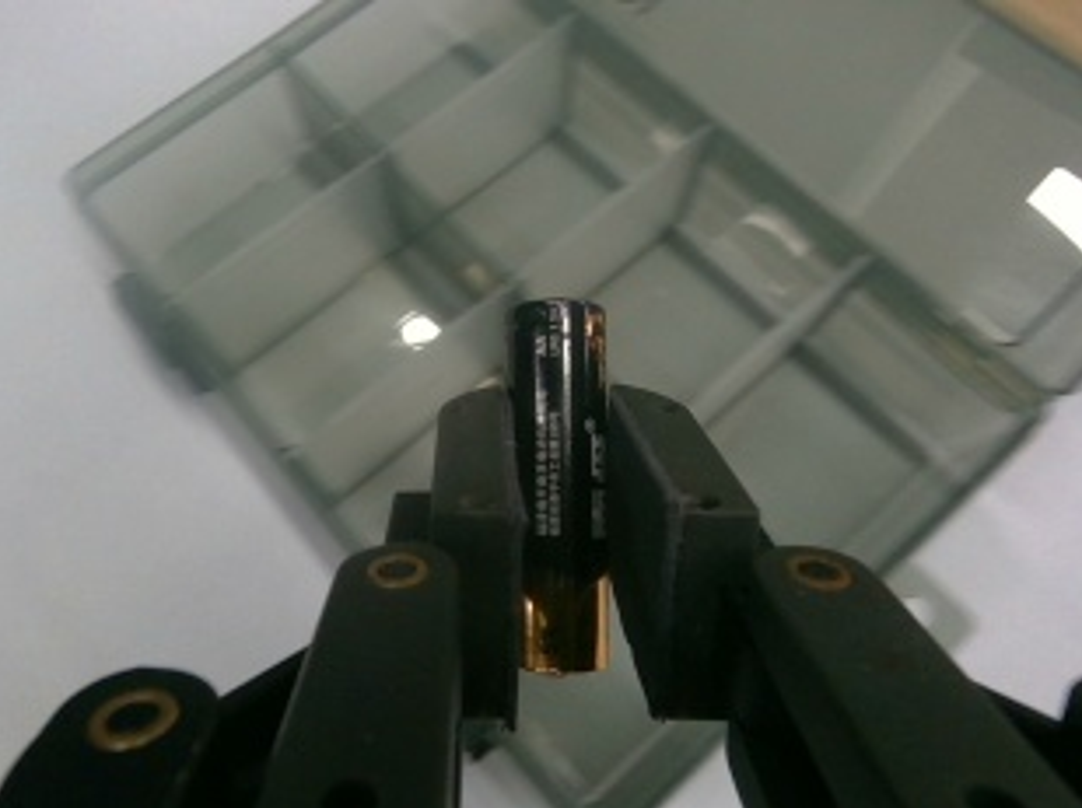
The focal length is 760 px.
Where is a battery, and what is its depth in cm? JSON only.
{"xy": [555, 327], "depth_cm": 9.6}
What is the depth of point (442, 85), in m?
0.242
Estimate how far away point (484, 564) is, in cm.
7.2
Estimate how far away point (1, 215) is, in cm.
23.4
